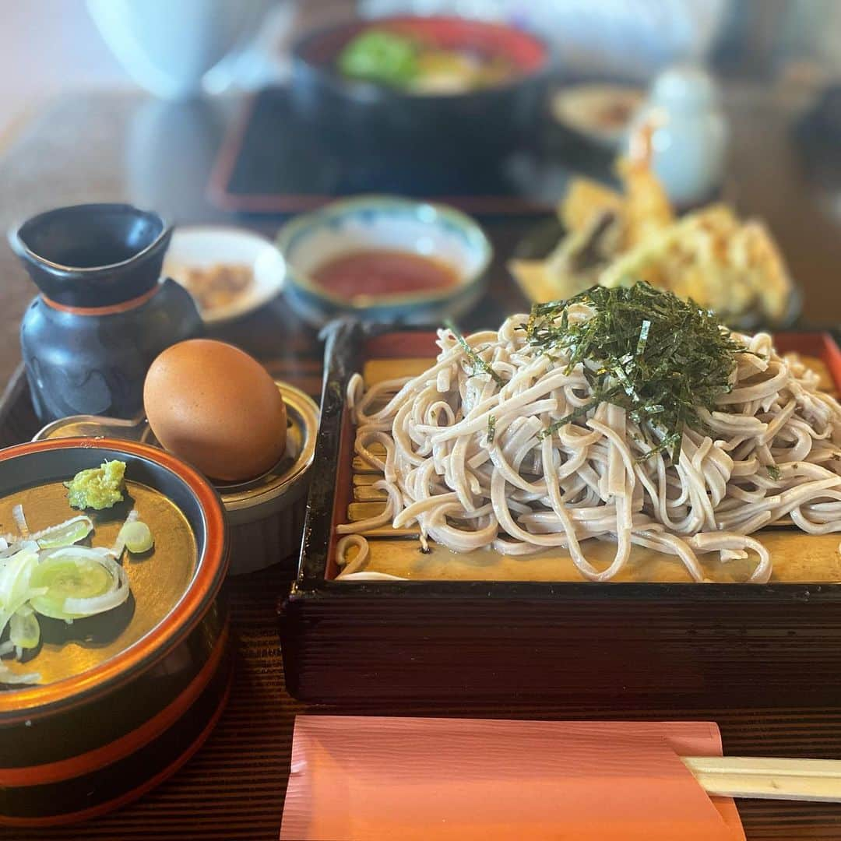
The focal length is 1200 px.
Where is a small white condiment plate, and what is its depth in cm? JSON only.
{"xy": [230, 253], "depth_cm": 62.2}
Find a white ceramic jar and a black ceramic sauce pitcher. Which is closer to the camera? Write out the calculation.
White ceramic jar: at (686, 133), depth ≈ 68.5 cm
Black ceramic sauce pitcher: at (97, 307), depth ≈ 45.7 cm
Compare the depths: 45.7 < 68.5
Answer: black ceramic sauce pitcher
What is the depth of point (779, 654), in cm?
41.0
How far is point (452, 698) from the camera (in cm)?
42.1
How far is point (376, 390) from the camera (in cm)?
47.8
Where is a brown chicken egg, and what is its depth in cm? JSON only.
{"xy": [216, 409], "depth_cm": 43.6}
